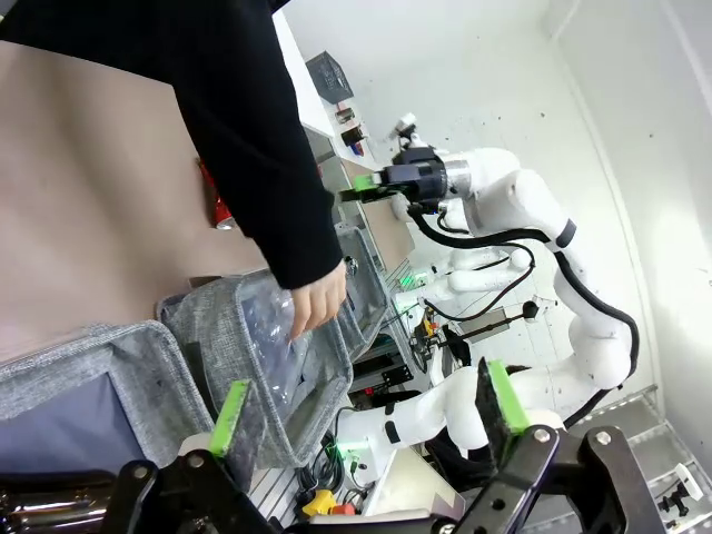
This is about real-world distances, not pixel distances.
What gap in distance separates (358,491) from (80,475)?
0.81 m

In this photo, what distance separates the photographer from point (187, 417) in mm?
340

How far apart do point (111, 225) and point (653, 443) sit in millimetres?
4131

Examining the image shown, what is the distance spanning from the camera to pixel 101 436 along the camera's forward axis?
0.949 feet

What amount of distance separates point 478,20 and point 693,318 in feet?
9.57

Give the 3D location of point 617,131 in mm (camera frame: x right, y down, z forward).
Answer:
(2097, -1131, 2617)

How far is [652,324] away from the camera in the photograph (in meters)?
3.02

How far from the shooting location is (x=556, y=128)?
10.034 feet

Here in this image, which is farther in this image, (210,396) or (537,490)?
(210,396)

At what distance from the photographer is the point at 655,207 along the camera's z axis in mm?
2486

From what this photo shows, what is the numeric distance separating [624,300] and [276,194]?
381.1 centimetres

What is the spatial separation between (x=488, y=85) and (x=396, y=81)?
81.5 cm

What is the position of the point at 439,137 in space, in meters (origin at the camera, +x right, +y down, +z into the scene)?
(0.726, -1.175, 3.315)

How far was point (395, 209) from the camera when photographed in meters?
2.60

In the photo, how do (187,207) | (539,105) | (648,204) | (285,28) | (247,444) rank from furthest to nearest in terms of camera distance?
(539,105) > (648,204) > (285,28) > (187,207) > (247,444)

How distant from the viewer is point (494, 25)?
2.82 m

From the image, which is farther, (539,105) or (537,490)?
(539,105)

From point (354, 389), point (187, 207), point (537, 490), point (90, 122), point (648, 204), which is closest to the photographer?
point (537, 490)

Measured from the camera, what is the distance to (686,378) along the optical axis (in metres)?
2.54

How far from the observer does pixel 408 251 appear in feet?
8.37

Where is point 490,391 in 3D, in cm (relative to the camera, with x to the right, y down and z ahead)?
(4.2, 3.7, 12.0)

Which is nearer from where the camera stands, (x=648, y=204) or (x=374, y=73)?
(x=648, y=204)

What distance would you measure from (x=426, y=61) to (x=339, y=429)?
127.70 inches
